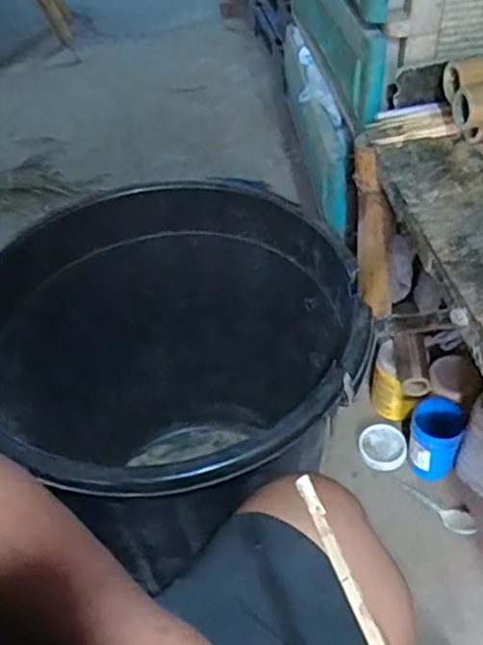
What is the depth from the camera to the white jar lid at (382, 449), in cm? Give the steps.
Edges: (357, 445), (407, 445)
Actual size parallel to the image plane ≈ 9.4 cm
Size in pixels = 407 - 357 = 50 px
Focal length ≈ 640 px
Distance = focal length * actual size / size in pixels = 640 * 9.4 / 50 = 120.3 cm
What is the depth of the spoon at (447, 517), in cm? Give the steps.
Edges: (403, 488), (472, 517)
Actual size parallel to the image plane ≈ 12.9 cm
Size in pixels = sqrt((472 - 403)^2 + (517 - 488)^2) = 75 px
Distance = focal length * actual size / size in pixels = 640 * 12.9 / 75 = 110.1 cm
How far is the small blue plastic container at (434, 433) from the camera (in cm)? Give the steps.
Edges: (446, 398), (420, 478)
Actual size parallel to the image plane ≈ 14.8 cm
Size in pixels = sqrt((446 - 420)^2 + (478 - 398)^2) = 84 px
Distance = focal length * actual size / size in pixels = 640 * 14.8 / 84 = 112.8 cm
